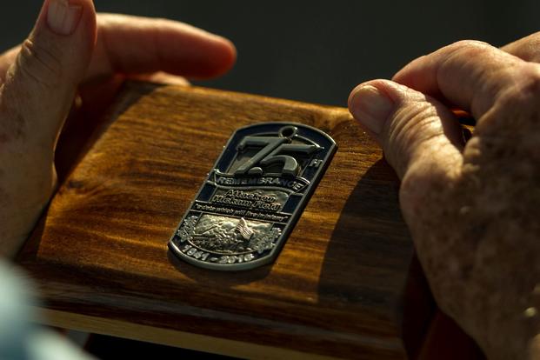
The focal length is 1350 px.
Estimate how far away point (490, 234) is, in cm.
31.6
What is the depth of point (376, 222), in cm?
34.4
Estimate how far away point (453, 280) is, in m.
0.32
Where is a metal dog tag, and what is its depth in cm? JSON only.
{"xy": [252, 196], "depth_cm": 35.8}
